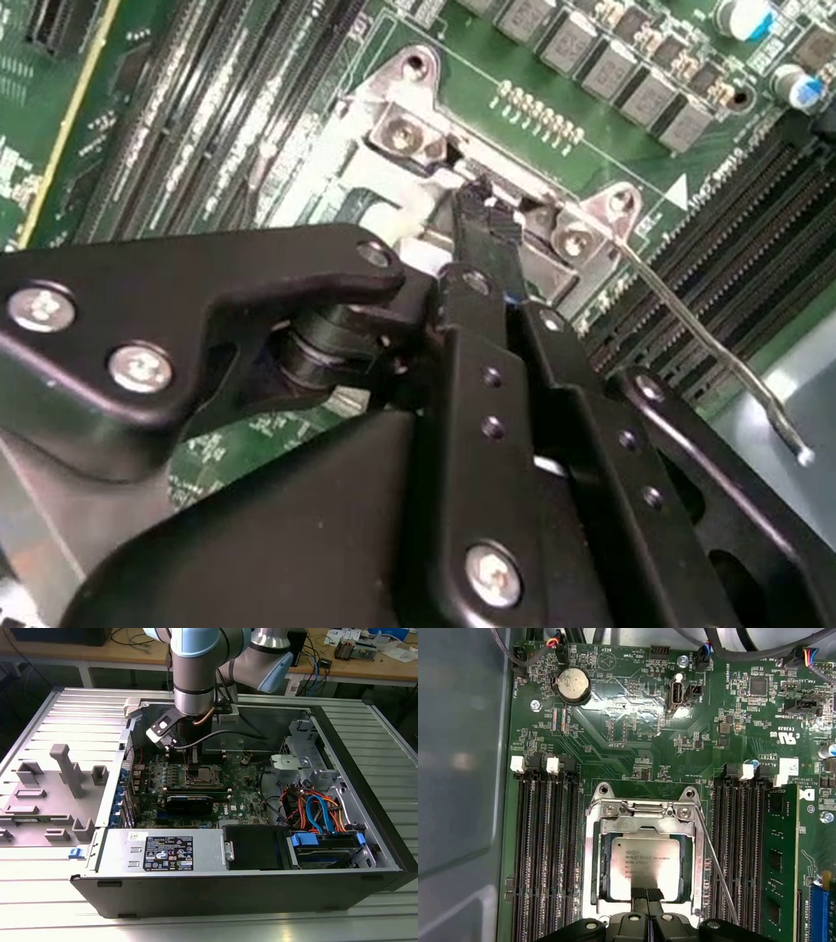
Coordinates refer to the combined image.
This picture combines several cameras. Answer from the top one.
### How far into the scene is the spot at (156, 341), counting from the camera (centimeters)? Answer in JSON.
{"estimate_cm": 7.4}

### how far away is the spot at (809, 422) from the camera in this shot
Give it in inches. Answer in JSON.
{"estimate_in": 6.7}

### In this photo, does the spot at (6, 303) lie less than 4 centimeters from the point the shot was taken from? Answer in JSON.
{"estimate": false}

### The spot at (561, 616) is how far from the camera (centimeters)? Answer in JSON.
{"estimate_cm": 7.3}

